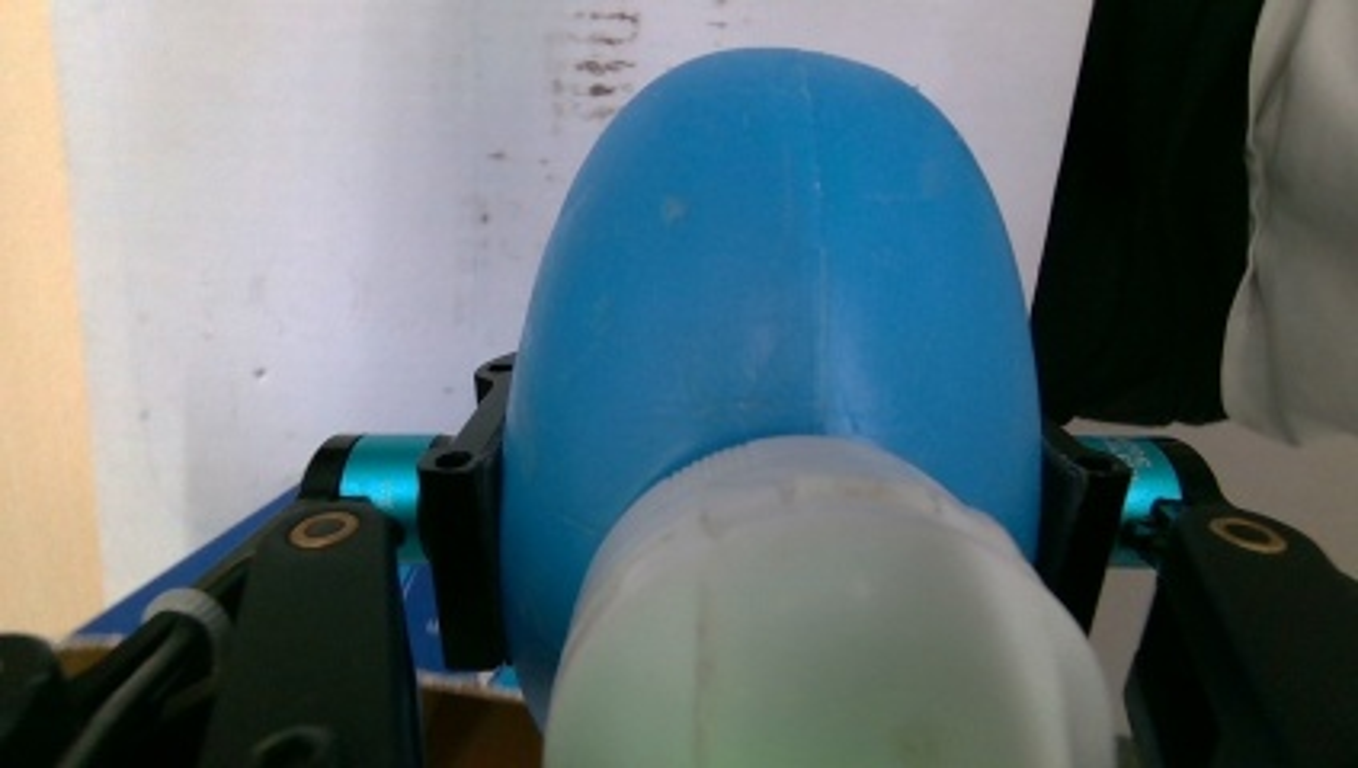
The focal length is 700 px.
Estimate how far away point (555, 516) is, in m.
0.09
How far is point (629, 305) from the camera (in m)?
0.09
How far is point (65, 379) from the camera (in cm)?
37.6
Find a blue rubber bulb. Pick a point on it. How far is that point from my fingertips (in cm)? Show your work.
Where the fingertips would meet: at (738, 430), depth ≈ 11.4 cm
Blue rubber bulb: at (779, 296), depth ≈ 8.5 cm
Forward = object depth − fingertip depth = 8.5 − 11.4 = -2.9 cm
Right of the fingertips ≈ 0.3 cm
Down from the fingertips ≈ -1.8 cm
Total distance = √(forward² + right² + down²) = √((-2.9)² + 0.3² + (-1.8)²) = 3.4 cm
